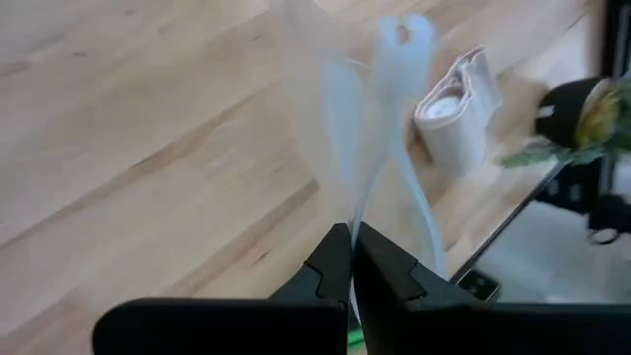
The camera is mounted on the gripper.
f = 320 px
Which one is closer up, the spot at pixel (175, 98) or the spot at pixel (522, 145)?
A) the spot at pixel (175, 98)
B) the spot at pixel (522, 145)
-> A
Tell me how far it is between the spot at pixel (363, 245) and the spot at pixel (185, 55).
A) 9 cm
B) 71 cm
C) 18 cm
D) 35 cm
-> C
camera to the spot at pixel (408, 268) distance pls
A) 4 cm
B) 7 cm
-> B
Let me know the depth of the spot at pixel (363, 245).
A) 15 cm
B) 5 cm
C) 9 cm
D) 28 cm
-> C
